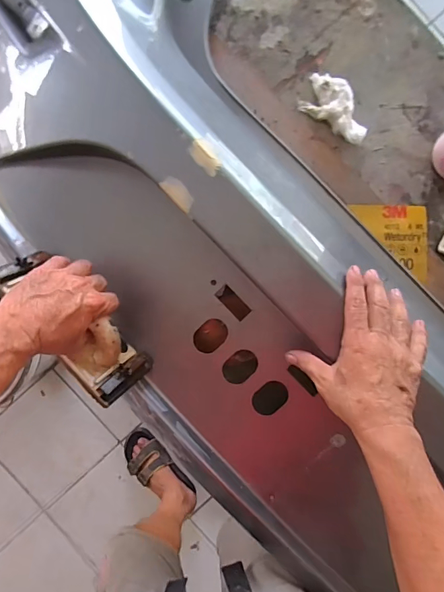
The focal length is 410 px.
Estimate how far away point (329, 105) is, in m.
0.58
